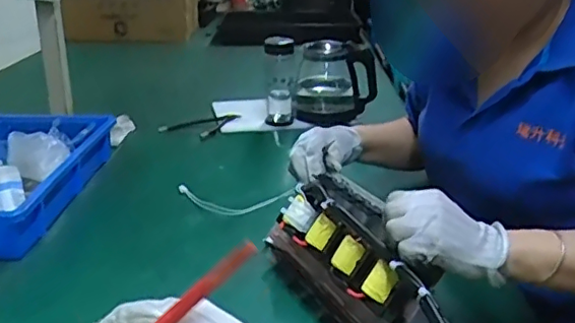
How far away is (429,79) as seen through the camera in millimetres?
826

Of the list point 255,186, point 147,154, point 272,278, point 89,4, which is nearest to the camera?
point 272,278

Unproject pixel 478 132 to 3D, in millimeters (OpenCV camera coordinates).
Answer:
(239, -36, 743)

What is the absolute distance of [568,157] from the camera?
2.216ft

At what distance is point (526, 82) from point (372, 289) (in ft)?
0.974

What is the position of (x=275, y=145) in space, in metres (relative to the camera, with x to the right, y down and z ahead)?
(-0.025, -0.034, 1.287)

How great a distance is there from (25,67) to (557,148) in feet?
5.766

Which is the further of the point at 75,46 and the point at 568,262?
the point at 75,46

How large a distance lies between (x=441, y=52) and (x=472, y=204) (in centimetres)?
22.5

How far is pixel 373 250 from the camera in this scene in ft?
2.051

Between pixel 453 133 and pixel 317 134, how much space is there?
7.33 inches

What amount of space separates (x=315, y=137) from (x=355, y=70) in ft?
1.798

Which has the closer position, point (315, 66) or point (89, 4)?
point (315, 66)

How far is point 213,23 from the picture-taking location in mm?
2834

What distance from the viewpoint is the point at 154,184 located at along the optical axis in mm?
1077

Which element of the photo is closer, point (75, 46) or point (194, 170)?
point (194, 170)

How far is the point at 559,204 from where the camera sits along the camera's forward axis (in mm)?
720

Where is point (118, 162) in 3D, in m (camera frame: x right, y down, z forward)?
(-0.335, 0.001, 1.182)

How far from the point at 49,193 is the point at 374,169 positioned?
1.710 feet

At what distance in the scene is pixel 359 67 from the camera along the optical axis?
1.346 m

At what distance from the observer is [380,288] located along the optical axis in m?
0.593

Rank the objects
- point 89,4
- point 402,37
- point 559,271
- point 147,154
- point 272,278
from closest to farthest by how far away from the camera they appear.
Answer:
point 559,271
point 272,278
point 402,37
point 147,154
point 89,4

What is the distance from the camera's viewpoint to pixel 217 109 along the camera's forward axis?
146.6 cm
